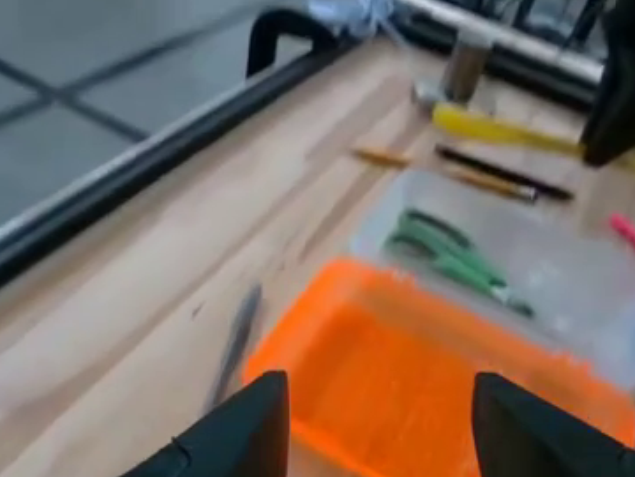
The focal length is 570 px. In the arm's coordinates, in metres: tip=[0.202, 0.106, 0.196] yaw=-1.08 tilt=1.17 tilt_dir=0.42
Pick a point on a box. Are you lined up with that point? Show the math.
Box: pixel (422, 405)
Where the gripper would land if lowered vertically: below the image
Error right in the image ~ 0.072 m
Error up in the image ~ 0.152 m
Image right, in the arm's axes = (cos(yaw), sin(yaw)) = (cos(-1.08), sin(-1.08)) = (0.471, -0.882)
Image up, in the arm's axes = (-sin(yaw), cos(yaw)) = (0.882, 0.471)
Move = error right * image right + error up * image up = 0.072 * (0.471, -0.882) + 0.152 * (0.882, 0.471) = (0.168, 0.008) m
New position = tip + move = (0.202, 0.106) + (0.168, 0.008) = (0.370, 0.114) m
Length of the move = sqrt(0.168**2 + 0.008**2) = 0.168 m
Lined up (within 0.02 m)? 0.168 >= 0.02, so no
